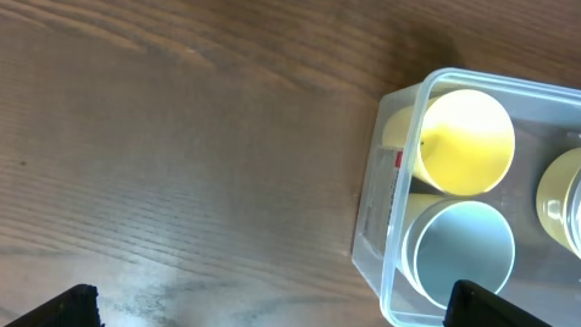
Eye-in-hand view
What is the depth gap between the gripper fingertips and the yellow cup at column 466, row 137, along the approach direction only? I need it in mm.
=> 226 mm
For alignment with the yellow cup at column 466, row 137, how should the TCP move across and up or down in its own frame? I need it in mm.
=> Right by 164 mm / down by 50 mm
